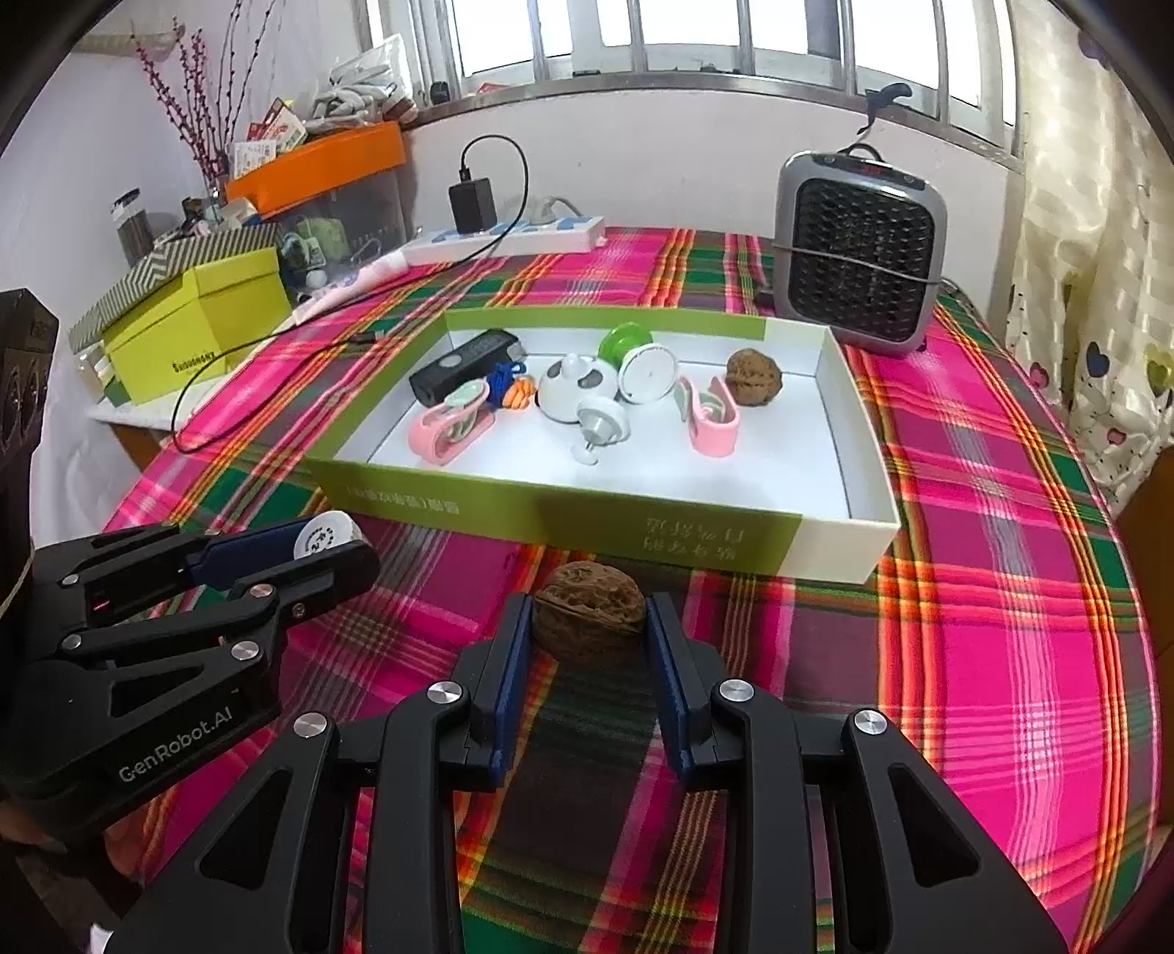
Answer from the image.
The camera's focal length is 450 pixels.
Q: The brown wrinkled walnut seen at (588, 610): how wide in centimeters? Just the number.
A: 2.8
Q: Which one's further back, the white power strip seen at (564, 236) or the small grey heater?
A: white power strip
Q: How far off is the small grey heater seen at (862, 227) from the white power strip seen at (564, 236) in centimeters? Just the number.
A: 31.1
